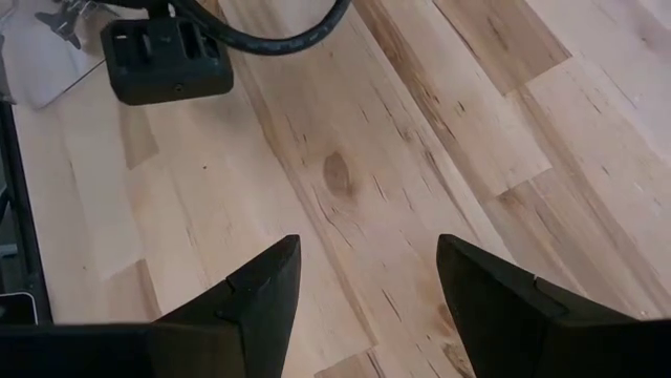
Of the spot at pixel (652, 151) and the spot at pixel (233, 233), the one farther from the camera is the spot at pixel (233, 233).
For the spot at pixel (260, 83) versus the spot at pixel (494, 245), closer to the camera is the spot at pixel (494, 245).
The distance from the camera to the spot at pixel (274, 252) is 9.1 centimeters.
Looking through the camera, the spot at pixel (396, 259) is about 19.9 centimeters away.
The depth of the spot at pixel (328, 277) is 20.8 centimeters.
